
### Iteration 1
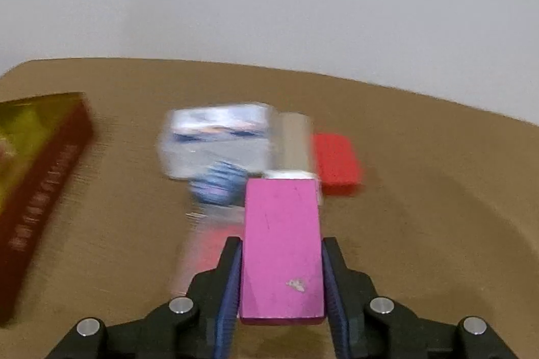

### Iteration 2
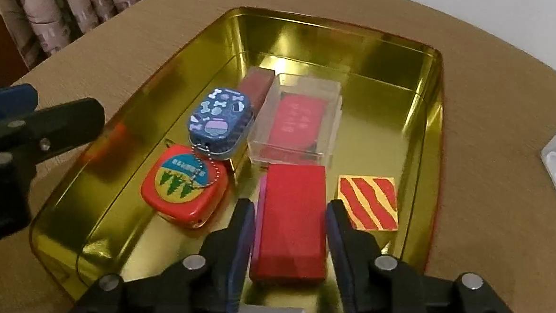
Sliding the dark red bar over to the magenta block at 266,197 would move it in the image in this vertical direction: down.
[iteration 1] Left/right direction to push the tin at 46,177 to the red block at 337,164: right.
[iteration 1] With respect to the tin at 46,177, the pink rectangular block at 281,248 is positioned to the right in the frame.
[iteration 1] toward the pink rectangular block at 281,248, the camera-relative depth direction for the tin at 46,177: closer
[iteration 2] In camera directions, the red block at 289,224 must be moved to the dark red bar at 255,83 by 25 mm left, 75 mm up and 78 mm forward.
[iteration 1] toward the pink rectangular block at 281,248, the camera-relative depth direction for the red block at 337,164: closer
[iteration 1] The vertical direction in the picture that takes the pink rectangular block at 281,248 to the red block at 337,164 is up.
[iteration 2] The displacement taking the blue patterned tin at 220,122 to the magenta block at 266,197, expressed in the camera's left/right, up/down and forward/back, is 26 mm right, 38 mm down and 17 mm back.
